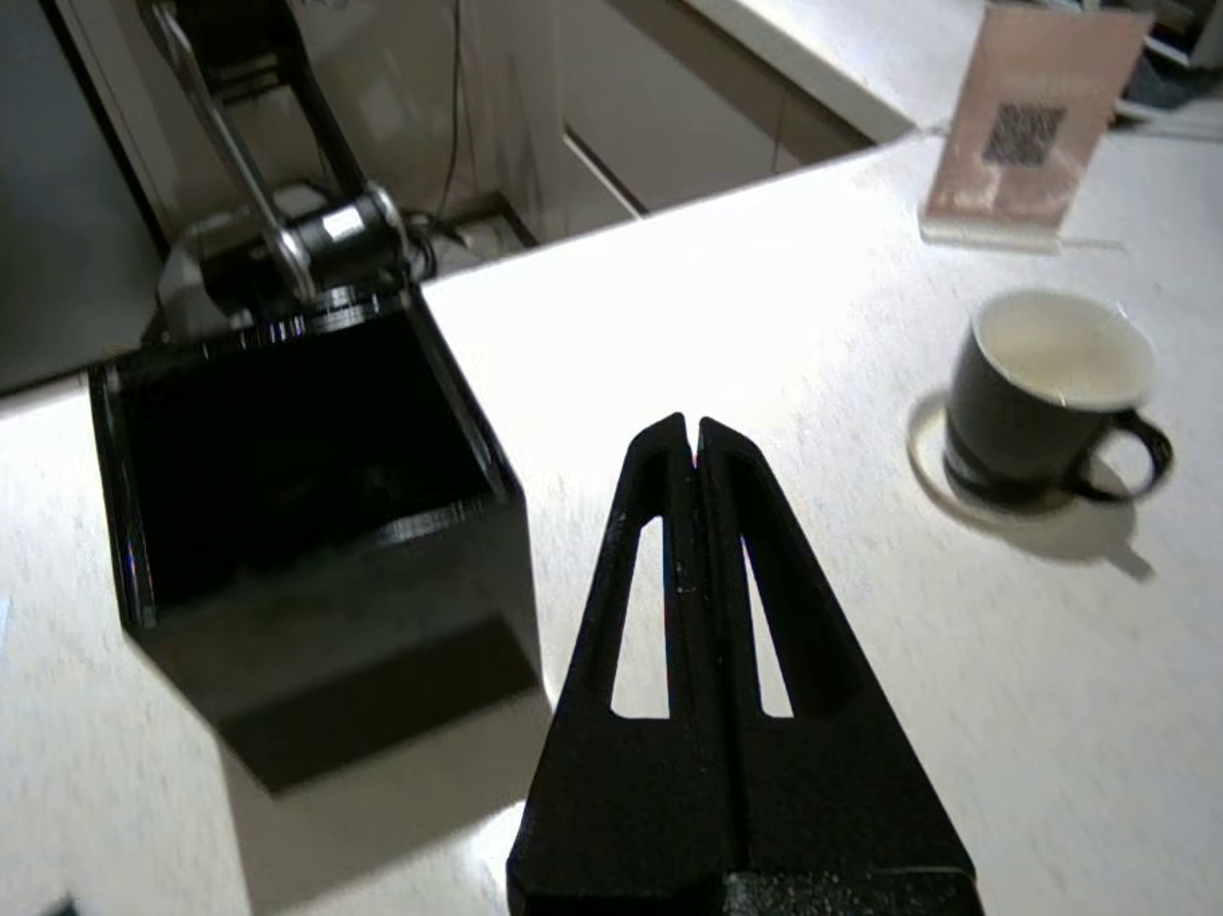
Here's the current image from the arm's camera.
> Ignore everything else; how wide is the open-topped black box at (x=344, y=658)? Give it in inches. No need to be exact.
5 in
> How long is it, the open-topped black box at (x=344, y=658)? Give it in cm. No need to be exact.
19 cm
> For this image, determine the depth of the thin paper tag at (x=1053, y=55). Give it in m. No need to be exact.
0.54 m
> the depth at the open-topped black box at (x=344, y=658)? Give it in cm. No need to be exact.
33 cm
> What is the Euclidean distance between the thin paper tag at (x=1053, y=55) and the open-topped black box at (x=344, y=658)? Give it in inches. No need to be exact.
21 in
